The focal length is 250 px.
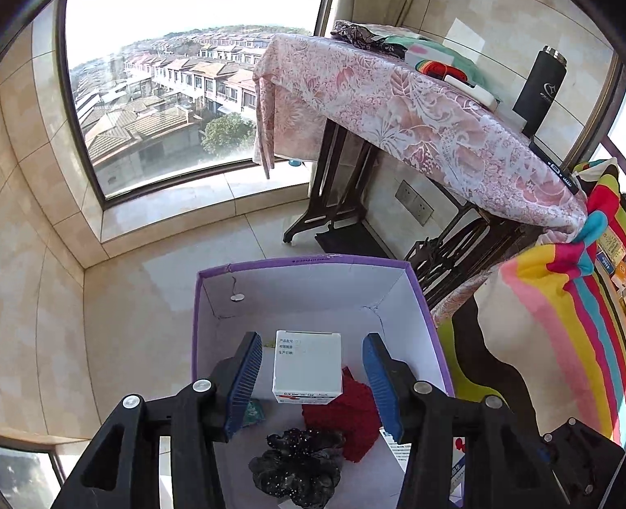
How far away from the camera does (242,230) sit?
0.994 meters

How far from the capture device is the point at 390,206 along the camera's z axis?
3.168 feet

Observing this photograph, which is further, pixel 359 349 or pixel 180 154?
pixel 180 154

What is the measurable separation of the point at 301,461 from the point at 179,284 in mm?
772

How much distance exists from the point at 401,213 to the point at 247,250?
1.995 ft

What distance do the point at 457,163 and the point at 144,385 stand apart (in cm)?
91.7

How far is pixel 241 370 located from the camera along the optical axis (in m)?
0.081

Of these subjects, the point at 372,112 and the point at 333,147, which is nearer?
the point at 372,112

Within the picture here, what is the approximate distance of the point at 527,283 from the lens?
0.176 metres

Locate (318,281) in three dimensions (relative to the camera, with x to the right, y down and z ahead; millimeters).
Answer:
(6, 31, 294)

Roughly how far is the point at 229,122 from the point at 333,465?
1.168m

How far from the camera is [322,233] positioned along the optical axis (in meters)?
0.961

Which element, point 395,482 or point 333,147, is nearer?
point 395,482

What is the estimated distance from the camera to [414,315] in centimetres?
26.9

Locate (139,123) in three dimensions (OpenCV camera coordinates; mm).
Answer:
(-684, -537, 731)

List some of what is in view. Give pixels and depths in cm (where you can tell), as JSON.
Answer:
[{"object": "purple-rimmed box", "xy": [216, 276], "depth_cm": 24.4}, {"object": "black scrunchie", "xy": [298, 472], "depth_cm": 17.4}, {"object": "small white medicine box", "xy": [307, 364]}]

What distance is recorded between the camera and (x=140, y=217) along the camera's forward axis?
2.716ft

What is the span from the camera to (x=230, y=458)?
0.206 metres
